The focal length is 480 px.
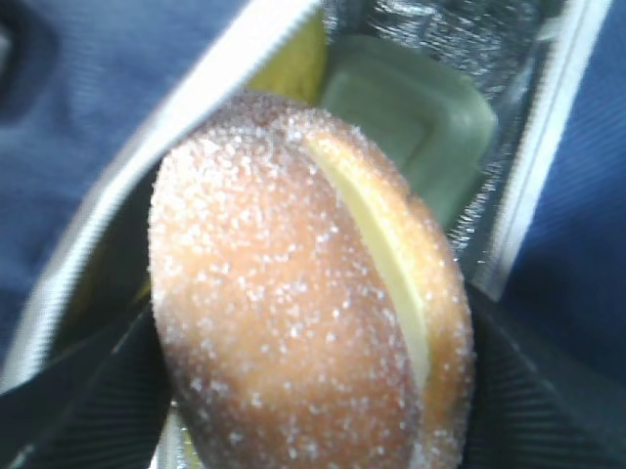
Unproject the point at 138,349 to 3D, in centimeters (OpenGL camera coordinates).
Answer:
(-3.4, -2.6, -9.3)

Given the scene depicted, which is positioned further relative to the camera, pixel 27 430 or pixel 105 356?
pixel 105 356

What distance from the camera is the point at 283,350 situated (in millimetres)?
76

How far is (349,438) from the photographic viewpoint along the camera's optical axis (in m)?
0.076

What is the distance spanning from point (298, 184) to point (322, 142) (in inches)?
0.47

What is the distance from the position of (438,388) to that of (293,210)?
1.68 inches

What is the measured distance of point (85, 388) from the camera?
0.075 metres

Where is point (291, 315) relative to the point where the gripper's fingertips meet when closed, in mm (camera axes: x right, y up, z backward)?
(-3, 10, 44)

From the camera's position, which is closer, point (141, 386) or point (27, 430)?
point (27, 430)

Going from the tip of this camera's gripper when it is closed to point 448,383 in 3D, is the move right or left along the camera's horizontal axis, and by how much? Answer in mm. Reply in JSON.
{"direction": "right", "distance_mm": 26}

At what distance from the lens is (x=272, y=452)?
7.7 cm

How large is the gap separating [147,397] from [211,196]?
0.046 meters

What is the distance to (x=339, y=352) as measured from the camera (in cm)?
7.6

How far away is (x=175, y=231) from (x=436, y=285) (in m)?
0.048

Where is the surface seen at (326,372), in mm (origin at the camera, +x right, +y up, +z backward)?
(2, -24, -75)

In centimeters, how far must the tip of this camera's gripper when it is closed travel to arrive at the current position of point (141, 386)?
4.3

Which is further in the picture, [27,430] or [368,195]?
[368,195]

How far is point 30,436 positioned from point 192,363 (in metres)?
0.026

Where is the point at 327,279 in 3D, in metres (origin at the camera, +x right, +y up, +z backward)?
(0.002, -0.010, -0.079)

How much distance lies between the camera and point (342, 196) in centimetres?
8.9

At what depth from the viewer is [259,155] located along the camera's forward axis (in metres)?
0.086

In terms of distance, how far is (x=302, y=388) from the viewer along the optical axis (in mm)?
75

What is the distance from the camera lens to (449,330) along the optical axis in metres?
0.090
